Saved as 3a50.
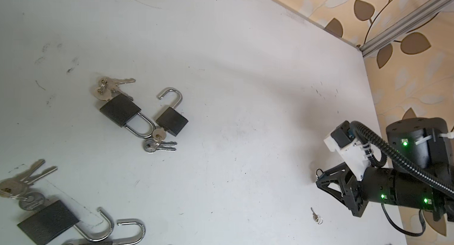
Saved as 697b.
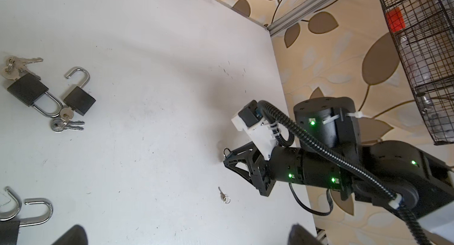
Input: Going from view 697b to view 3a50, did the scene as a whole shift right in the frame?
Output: Yes.
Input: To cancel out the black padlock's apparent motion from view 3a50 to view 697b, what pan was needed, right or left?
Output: Left.
